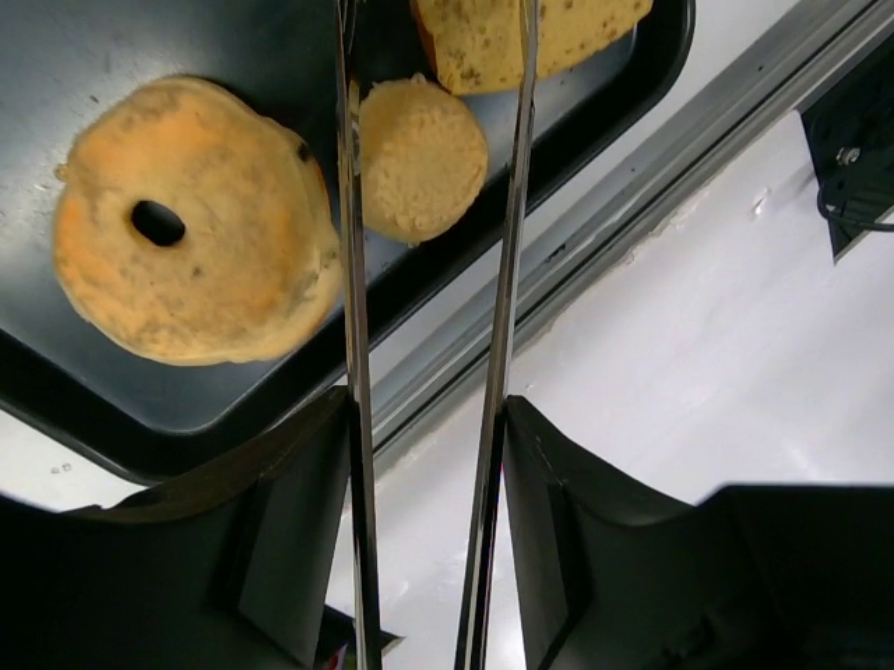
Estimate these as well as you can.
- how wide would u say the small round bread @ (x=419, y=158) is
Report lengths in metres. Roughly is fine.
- Around 0.05 m, I'd say.
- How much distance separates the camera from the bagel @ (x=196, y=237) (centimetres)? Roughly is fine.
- Depth: 20 cm.
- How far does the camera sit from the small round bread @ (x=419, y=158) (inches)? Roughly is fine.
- Roughly 9 in.
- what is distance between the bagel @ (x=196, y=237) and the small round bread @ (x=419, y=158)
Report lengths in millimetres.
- ~91 mm
